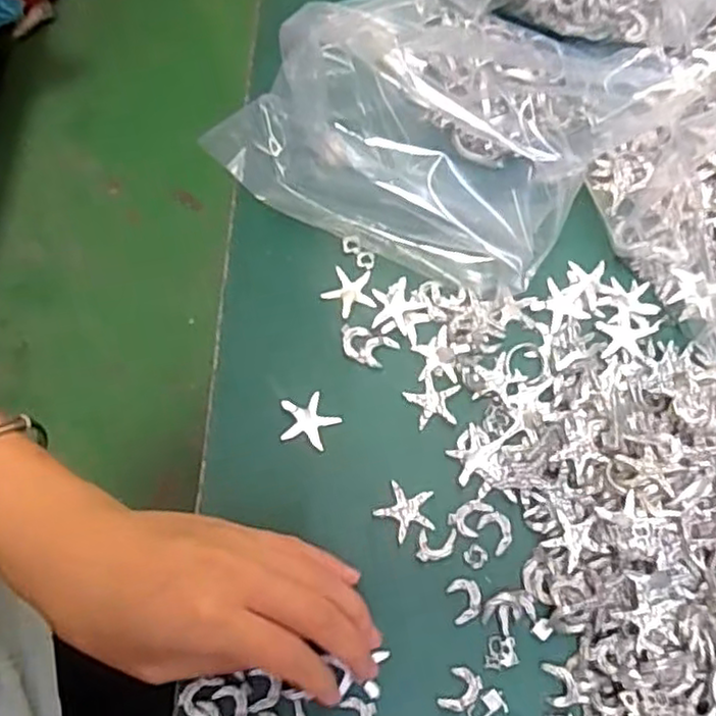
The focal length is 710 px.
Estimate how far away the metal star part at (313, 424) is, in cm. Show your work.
Edge pixels: (281, 400), (323, 451)
Actual size: about 3.3 cm
Apparent size = sqrt((323 - 281)^2 + (451 - 400)^2) = 66 px
Depth = focal length * actual size / apparent size = 710 * 3.3 / 66 = 35.5 cm
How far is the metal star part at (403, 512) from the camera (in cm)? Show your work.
Edge pixels: (397, 483), (398, 544)
Actual size: about 2.9 cm
Apparent size = sqrt((398 - 397)^2 + (544 - 483)^2) = 61 px
Depth = focal length * actual size / apparent size = 710 * 2.9 / 61 = 33.8 cm
